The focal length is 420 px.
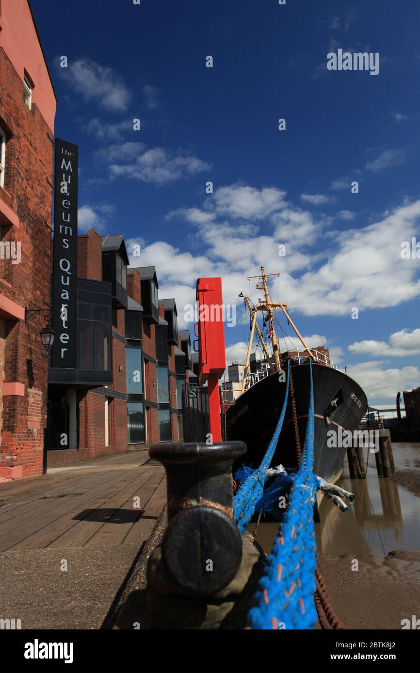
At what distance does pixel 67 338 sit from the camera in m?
12.8

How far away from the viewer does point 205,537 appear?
4.32 ft

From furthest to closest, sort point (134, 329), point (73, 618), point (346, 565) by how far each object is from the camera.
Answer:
point (134, 329) > point (346, 565) > point (73, 618)

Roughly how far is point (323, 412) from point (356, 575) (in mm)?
4666

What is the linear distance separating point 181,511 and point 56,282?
1196 centimetres

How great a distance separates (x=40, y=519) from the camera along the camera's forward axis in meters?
4.61

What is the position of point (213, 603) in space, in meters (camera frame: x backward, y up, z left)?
(-1.39, -0.88, -0.01)

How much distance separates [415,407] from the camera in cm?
5391

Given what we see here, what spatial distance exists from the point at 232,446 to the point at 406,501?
12391 mm

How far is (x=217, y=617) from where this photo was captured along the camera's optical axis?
138 cm

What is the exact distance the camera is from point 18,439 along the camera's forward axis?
941 cm

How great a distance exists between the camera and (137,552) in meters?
3.14

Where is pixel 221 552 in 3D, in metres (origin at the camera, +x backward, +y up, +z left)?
(-1.31, -0.67, -0.04)

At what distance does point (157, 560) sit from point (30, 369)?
378 inches

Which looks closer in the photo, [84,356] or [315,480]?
[315,480]

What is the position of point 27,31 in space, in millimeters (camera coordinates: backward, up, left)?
(-11344, 8230, 4914)

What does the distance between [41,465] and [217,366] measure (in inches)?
322

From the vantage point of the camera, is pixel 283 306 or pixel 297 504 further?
pixel 283 306

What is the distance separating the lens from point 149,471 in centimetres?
977

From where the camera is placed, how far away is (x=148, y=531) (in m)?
3.74

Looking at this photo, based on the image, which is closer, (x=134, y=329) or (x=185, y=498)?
(x=185, y=498)

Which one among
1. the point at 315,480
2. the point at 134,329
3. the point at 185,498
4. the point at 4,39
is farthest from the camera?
the point at 134,329

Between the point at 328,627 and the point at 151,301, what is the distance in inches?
1120
